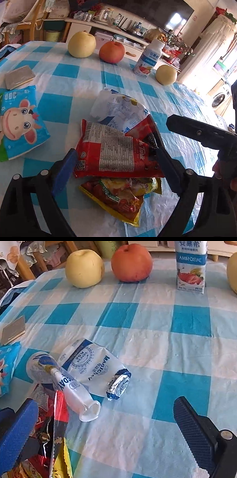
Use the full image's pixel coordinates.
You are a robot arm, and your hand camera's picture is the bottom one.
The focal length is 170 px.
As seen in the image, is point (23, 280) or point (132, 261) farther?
point (23, 280)

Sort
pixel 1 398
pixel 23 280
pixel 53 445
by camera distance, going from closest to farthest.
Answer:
1. pixel 53 445
2. pixel 1 398
3. pixel 23 280

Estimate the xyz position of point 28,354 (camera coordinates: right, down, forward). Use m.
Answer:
(-0.149, -0.007, 0.260)

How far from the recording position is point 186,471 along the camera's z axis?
0.125m

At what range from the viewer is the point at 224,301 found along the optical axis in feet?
0.731

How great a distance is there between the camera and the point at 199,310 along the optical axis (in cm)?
22.5

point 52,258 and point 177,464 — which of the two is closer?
point 177,464

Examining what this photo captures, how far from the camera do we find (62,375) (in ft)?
0.497

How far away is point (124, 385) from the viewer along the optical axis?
0.179 metres

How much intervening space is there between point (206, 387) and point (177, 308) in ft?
0.414

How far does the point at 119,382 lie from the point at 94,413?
3.9 cm

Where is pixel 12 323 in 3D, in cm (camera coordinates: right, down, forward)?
(-22.6, -7.6, 31.7)

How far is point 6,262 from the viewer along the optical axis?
101.4cm

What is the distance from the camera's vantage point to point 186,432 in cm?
9.3

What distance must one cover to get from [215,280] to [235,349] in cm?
15.3

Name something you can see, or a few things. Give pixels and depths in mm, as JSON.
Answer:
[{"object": "table", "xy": [191, 340], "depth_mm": 202}, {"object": "squeezed white tube", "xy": [75, 393], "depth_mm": 147}, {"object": "white yogurt-drink bottle", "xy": [191, 253], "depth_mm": 196}, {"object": "yellow pear", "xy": [85, 269], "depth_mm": 284}, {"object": "red apple", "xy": [131, 263], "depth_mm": 260}, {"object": "crumpled white-and-blue wrapper", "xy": [95, 368], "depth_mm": 181}]

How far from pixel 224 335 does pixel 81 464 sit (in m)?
0.223

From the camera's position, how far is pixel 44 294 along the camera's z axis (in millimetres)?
369
